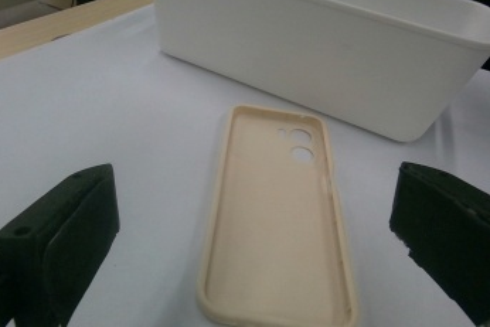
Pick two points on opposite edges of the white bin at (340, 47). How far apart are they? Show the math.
Actual span ~ 22.4 cm
Opposite edges: (194, 64), (482, 64)
Apparent span = 482 - 194 = 288 px
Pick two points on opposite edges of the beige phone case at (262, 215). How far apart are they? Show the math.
Actual span ~ 8.3 cm
Opposite edges: (210, 215), (340, 215)
Apparent span = 340 - 210 = 130 px
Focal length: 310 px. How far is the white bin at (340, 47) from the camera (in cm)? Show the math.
Distance = focal length * actual span / apparent span = 310 * 22.4 / 288 = 24.1 cm
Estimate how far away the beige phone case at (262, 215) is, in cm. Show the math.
Distance = focal length * actual span / apparent span = 310 * 8.3 / 130 = 19.8 cm
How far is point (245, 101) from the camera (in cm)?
27.9
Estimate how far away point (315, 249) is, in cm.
18.1
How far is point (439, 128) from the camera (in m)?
0.29
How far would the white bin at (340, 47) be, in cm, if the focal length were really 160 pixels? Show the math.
Distance = focal length * actual span / apparent span = 160 * 22.4 / 288 = 12.4 cm
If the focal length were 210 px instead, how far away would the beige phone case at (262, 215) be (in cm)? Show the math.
Distance = focal length * actual span / apparent span = 210 * 8.3 / 130 = 13.4 cm
